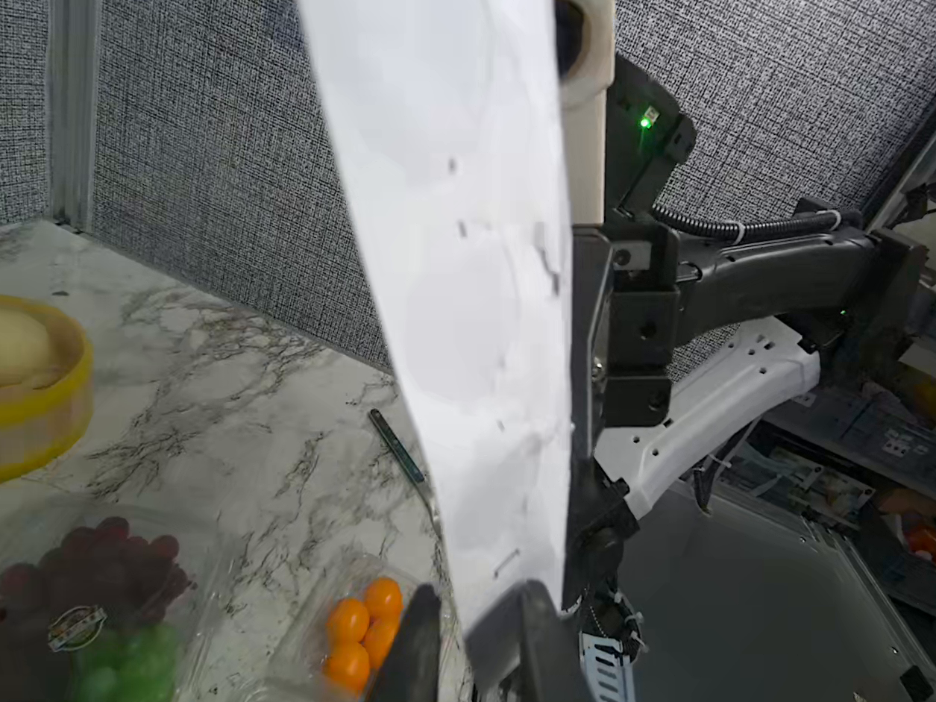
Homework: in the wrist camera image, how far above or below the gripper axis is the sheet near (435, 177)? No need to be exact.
Go 8 cm up.
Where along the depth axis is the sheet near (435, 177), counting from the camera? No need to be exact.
Roughly 5 cm.
